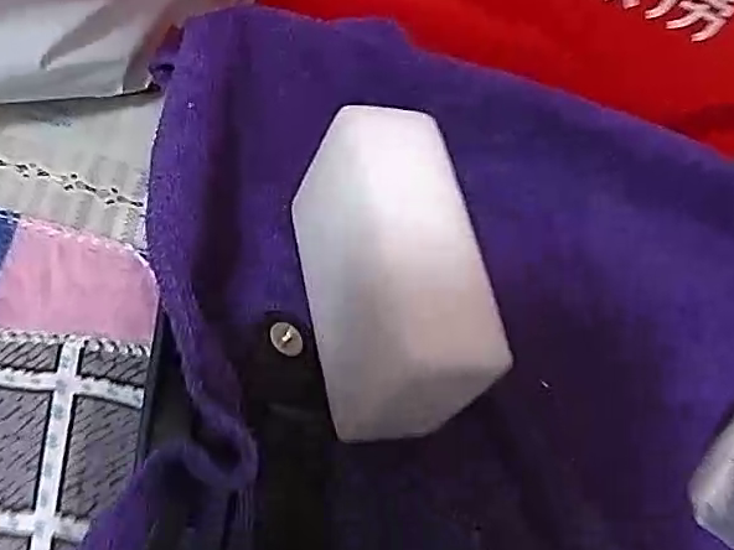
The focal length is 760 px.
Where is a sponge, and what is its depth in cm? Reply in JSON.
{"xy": [401, 284], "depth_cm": 17.7}
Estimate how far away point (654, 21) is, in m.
0.240
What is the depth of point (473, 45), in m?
0.259
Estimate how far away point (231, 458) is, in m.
0.177
